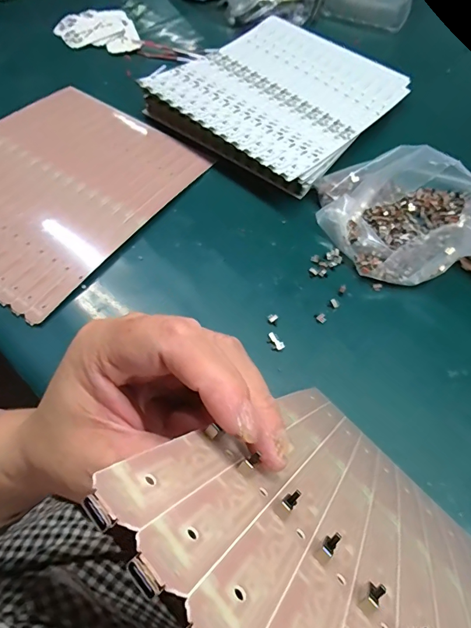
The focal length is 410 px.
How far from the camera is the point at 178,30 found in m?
0.664

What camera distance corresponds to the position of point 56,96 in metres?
0.534

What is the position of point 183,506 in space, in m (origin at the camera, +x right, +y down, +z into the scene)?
(-0.014, 0.051, 0.109)

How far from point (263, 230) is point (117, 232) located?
155mm

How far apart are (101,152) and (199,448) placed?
0.442 m

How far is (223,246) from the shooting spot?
43.7 centimetres

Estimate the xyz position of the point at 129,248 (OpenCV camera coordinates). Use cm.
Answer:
(-10.8, -6.7, 41.9)

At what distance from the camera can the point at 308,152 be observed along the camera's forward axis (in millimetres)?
475

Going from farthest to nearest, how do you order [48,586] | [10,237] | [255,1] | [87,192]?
[255,1] > [87,192] > [10,237] > [48,586]

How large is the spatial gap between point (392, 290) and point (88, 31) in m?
0.598

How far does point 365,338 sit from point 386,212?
0.525 feet

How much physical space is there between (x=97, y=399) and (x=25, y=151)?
43.1cm

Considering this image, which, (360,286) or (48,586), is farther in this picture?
(360,286)

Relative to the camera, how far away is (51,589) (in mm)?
313

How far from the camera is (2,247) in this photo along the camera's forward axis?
1.316 ft

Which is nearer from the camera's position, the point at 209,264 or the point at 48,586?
the point at 48,586

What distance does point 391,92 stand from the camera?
0.563 metres

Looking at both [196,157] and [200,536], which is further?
[196,157]

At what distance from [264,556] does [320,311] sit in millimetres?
304

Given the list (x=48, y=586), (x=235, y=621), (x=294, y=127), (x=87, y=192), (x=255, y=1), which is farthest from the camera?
(x=255, y=1)

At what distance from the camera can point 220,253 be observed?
17.02 inches

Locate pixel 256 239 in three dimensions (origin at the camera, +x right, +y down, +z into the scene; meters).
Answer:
(0.023, -0.081, 0.445)

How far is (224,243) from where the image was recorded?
43.9 centimetres
